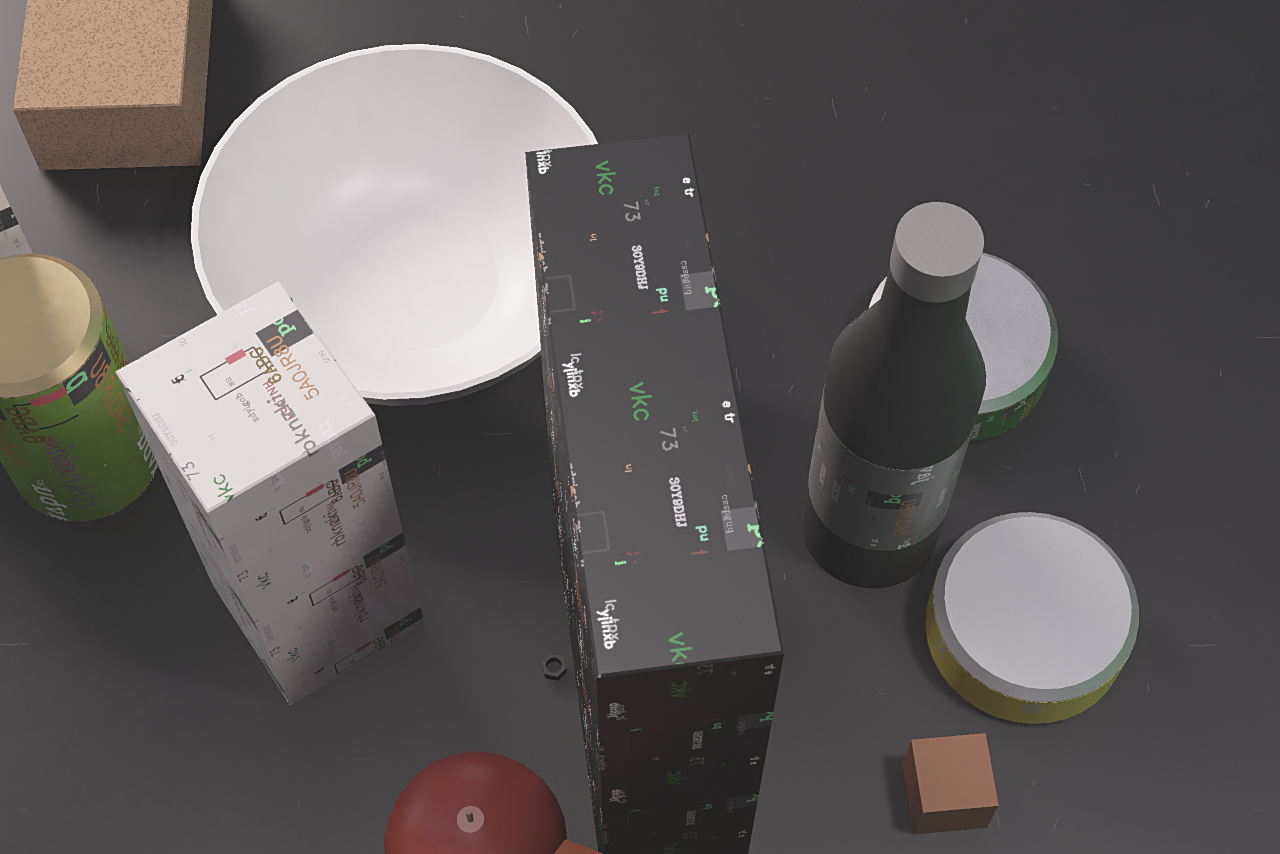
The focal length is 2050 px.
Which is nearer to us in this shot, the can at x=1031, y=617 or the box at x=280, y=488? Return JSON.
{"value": "box"}
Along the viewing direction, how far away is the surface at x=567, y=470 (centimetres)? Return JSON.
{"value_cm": 61.9}
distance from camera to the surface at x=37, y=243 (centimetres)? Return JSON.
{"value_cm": 96.7}
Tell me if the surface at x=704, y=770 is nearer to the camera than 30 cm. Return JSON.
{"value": false}
